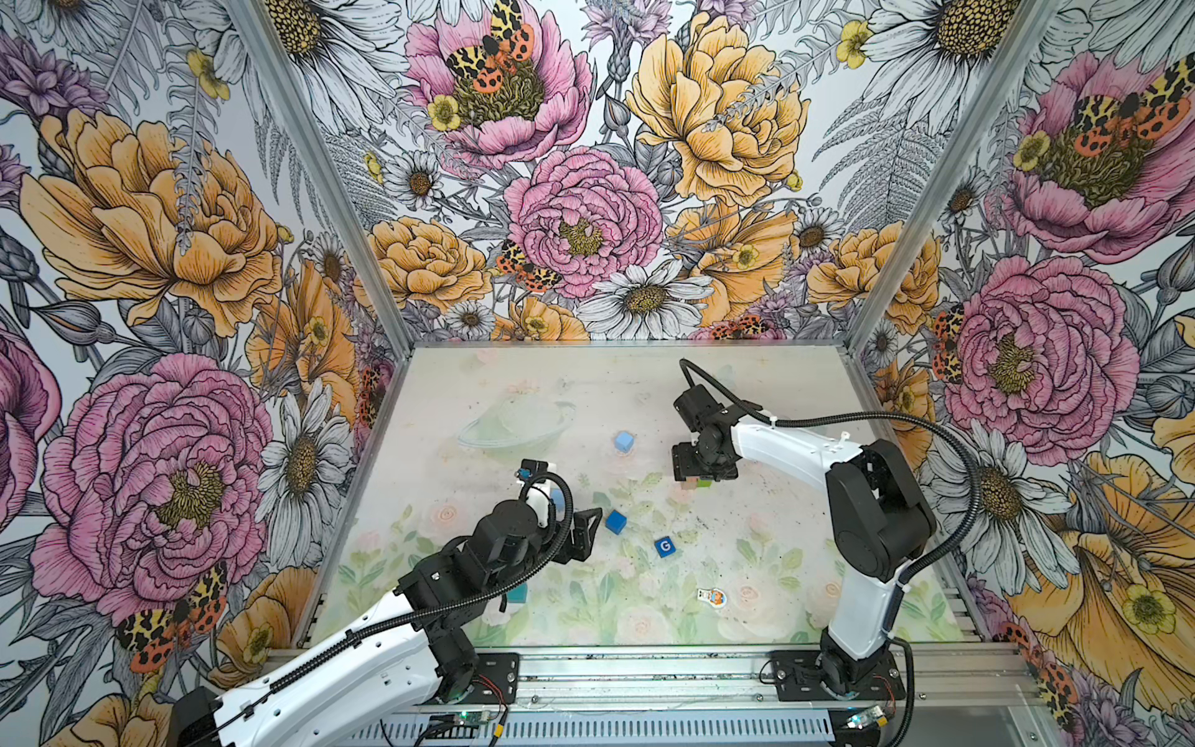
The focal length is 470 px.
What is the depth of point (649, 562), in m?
0.878
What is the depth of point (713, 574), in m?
0.863
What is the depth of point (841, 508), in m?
0.518
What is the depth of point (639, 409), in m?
1.119
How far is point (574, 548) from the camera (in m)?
0.673
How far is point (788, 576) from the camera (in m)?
0.862
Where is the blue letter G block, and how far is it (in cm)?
(665, 546), 88.0 cm
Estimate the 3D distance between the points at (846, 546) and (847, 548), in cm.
0.2
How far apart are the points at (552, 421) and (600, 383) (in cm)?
15.6
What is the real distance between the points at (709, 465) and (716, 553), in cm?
19.7
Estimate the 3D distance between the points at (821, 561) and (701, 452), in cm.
32.5
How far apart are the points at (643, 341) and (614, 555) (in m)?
0.601
